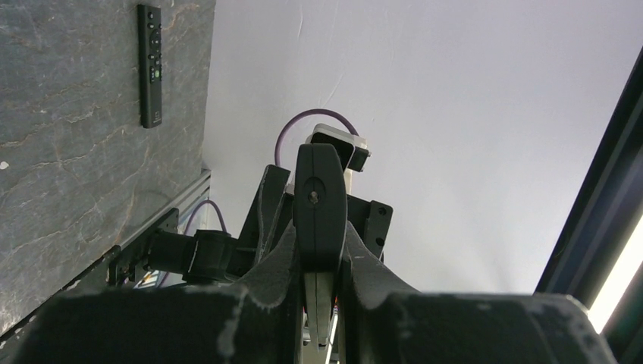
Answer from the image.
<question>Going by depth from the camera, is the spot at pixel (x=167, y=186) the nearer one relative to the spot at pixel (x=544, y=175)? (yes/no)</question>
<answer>yes</answer>
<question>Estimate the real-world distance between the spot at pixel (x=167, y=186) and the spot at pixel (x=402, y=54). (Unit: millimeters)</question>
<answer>550mm</answer>
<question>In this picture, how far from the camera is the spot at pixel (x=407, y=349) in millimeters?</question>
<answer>37mm</answer>
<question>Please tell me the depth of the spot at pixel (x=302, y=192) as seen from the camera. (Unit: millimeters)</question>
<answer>88mm</answer>
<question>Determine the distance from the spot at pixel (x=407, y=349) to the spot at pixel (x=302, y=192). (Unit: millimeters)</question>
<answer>56mm</answer>
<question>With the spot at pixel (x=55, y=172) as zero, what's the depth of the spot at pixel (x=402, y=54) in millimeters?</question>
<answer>411mm</answer>
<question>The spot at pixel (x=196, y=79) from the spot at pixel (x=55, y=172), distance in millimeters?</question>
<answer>360mm</answer>
